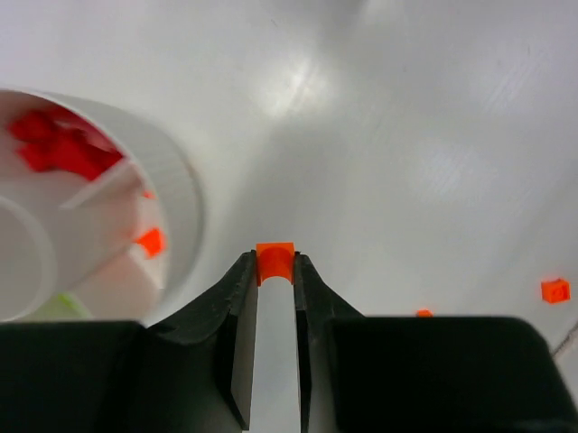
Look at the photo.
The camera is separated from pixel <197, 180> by 261 millimeters.
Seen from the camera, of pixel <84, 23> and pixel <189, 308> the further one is pixel <84, 23>.
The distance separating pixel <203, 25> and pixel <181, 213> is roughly 131 millimeters.
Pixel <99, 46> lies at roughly 240 millimeters from the camera.
